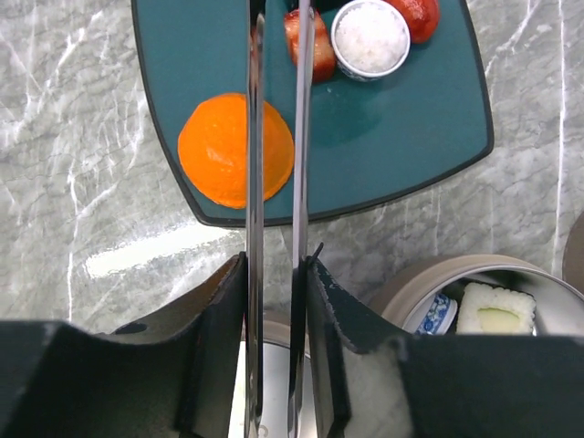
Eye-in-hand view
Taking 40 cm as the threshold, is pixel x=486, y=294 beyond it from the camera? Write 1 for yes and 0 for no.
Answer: 0
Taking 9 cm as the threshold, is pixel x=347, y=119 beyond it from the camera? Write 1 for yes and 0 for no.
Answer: 1
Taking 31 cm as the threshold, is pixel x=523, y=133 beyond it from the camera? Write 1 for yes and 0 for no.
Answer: 0
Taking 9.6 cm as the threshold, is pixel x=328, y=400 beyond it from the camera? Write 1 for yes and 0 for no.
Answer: 0
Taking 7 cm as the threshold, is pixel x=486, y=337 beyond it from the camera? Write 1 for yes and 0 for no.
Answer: 0
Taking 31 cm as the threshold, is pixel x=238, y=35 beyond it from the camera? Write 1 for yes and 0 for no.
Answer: 0
